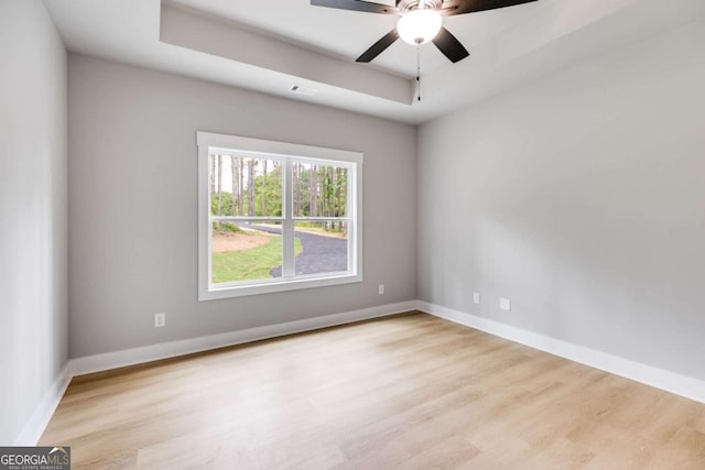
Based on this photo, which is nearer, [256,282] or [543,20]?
[543,20]

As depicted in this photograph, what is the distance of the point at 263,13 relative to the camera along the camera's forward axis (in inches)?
104

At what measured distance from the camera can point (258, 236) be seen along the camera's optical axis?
3.72 meters

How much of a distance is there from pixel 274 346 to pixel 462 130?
3.37 metres

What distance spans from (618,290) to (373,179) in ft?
9.32

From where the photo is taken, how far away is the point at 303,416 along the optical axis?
7.08 ft

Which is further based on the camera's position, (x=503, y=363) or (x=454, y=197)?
(x=454, y=197)

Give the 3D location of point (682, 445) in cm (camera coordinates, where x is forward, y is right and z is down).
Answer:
(189, 191, 122)

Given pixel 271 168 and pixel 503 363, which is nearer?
pixel 503 363

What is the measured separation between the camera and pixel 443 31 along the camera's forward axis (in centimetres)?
215

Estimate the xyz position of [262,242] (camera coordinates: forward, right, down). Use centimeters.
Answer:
(375, -103, 9)

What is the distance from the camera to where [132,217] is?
9.69 feet

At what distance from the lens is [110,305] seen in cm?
287

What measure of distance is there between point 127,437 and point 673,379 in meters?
3.80

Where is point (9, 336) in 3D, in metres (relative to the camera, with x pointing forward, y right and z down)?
(1.64, -1.72, 0.51)

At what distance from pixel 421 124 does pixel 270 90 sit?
7.30ft

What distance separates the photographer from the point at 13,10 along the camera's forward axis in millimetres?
1659

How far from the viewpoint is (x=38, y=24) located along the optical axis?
200 cm

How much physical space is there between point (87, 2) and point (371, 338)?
11.9ft

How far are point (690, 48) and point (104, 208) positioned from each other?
478cm

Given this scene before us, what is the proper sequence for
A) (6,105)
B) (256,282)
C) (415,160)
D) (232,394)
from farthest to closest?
(415,160) → (256,282) → (232,394) → (6,105)

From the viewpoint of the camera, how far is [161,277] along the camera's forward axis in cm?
309

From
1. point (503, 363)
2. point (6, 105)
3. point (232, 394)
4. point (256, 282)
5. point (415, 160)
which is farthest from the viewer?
point (415, 160)
